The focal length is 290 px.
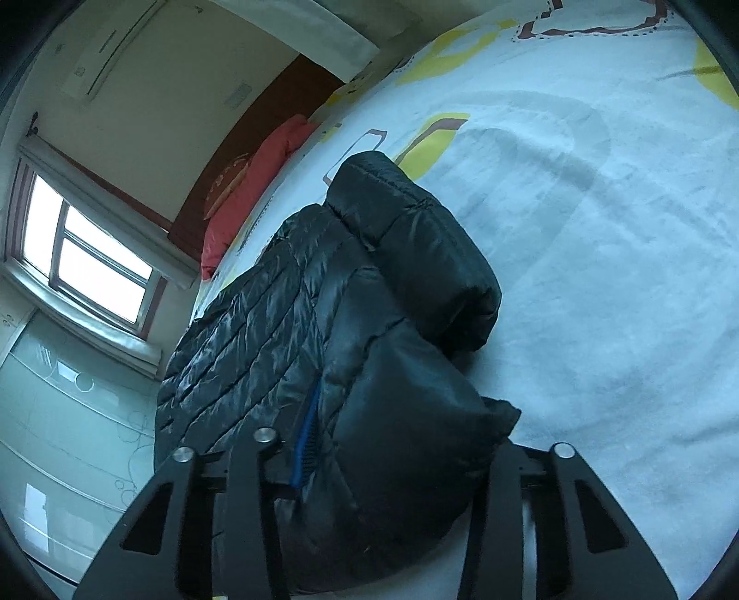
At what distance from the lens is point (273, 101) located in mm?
1251

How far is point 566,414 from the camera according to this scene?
0.240 feet

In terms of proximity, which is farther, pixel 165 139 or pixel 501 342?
pixel 165 139

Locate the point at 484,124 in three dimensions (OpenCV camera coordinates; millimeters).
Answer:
(85, -142, 171)

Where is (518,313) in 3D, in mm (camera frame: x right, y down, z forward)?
(58, 1, 103)

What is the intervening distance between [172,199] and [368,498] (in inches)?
80.54

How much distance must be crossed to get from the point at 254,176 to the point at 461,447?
1.288 meters

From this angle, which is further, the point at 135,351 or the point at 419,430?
the point at 135,351

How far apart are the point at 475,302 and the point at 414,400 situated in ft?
0.149

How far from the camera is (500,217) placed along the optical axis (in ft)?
0.424

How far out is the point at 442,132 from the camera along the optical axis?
0.695 feet

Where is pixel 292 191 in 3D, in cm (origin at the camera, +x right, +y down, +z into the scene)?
(-18.2, -27.2, 59.3)

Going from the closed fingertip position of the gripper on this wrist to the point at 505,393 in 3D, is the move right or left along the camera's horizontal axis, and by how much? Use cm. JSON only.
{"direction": "right", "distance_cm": 4.8}

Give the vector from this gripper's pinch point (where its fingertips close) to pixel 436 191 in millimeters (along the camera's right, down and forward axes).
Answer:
(43, -118, 51)

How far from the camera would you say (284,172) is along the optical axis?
93.1cm

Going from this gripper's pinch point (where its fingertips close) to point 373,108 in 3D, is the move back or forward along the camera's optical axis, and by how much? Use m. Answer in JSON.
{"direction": "forward", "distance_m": 0.325}

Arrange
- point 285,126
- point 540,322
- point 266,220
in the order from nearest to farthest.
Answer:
point 540,322, point 266,220, point 285,126

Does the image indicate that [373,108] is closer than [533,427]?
No

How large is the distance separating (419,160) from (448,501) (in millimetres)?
239

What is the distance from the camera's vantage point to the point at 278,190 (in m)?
0.760

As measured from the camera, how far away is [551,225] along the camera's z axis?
0.104 meters

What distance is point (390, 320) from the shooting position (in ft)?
0.310

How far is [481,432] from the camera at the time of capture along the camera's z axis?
0.063 meters

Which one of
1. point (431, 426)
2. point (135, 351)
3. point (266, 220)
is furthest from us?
point (135, 351)

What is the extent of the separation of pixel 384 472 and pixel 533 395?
5.7 cm

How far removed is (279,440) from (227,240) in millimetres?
1279

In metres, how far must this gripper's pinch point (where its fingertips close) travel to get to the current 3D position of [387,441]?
0.059
